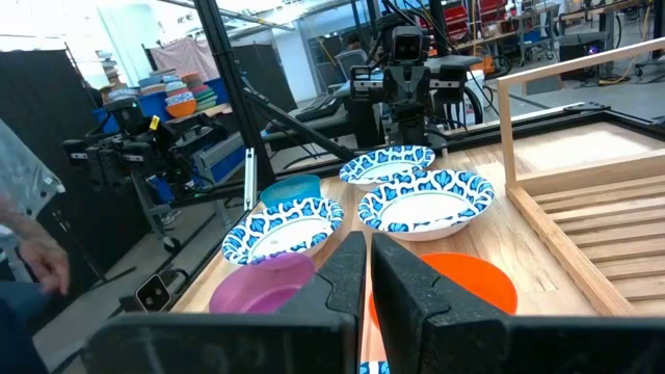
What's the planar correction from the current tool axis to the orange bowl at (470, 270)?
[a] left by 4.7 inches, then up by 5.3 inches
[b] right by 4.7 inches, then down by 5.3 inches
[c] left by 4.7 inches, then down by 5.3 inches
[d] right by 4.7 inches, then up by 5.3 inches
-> [b] right by 4.7 inches, then down by 5.3 inches
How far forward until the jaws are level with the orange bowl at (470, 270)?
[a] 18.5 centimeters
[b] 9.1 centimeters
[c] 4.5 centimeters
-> [a] 18.5 centimeters
